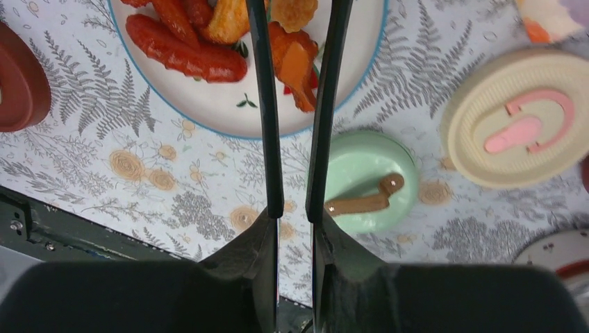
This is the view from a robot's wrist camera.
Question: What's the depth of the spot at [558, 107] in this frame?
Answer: Roughly 8.9 inches.

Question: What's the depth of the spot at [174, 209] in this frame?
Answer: Roughly 14.1 inches.

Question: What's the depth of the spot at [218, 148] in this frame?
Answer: Roughly 12.0 inches.

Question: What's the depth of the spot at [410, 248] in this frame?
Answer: Roughly 13.6 inches.

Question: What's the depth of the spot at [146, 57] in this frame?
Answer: Roughly 9.7 inches.

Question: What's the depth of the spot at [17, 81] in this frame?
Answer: Roughly 10.8 inches.

